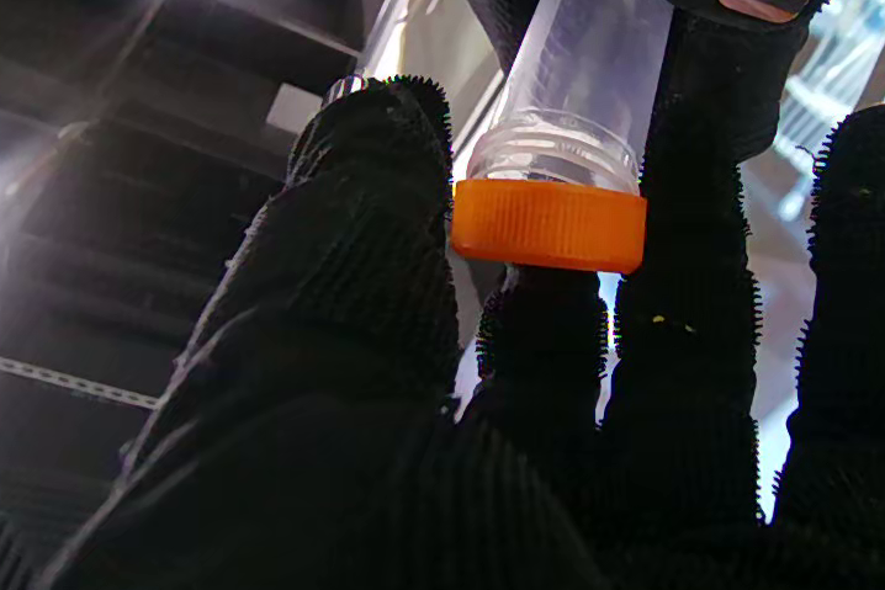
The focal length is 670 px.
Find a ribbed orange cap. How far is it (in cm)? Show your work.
Location: (528, 222)
Edges: (544, 266), (552, 183)
Apparent size = √((552 − 544)² + (266 − 183)²) = 83 px
True size ≈ 1.5 cm
Depth = focal length × true size / apparent size = 670 × 1.5 / 83 = 12.1 cm
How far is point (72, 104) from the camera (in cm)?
359.3
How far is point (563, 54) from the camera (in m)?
0.145
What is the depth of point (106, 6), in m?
4.424
